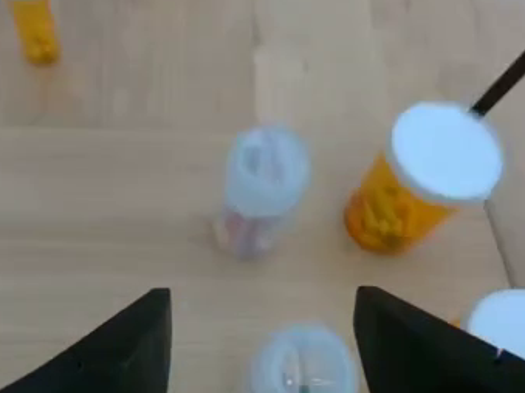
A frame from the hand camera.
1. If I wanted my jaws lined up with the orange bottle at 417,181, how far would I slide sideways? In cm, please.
Right by 6.5 centimetres.
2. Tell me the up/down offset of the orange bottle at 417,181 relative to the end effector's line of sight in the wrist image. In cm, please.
Up by 0.4 centimetres.
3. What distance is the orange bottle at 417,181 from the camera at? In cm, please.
Approx. 18.7 centimetres.
